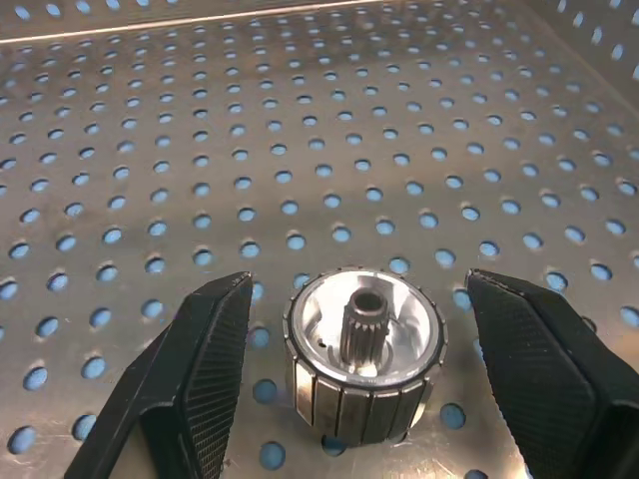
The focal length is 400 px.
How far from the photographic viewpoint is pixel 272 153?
0.179 metres

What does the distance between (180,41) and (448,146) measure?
173mm

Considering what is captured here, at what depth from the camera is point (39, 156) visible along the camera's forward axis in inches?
7.16

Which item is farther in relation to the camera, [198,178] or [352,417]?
[198,178]

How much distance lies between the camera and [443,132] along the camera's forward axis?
0.612ft

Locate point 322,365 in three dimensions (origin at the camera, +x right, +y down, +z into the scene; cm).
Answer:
(0.2, 2.8, 8.8)

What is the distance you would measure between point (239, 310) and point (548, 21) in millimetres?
272

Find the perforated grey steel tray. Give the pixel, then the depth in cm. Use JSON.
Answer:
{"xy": [300, 120], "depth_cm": 19.2}

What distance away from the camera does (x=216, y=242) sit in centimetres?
15.0

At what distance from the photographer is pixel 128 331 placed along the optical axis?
0.422 feet

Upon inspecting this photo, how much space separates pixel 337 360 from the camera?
9.2 cm

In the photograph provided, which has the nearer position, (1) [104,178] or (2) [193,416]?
(2) [193,416]

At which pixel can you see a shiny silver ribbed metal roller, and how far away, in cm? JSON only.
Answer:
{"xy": [364, 366], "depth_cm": 9.0}

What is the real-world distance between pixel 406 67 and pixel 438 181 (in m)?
0.089

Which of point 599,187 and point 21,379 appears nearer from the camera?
point 21,379

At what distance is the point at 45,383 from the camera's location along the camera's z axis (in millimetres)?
119

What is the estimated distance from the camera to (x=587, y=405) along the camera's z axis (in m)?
0.059

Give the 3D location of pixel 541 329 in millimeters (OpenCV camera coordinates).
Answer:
(41, 17, 71)

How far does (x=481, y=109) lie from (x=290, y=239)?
0.405 feet
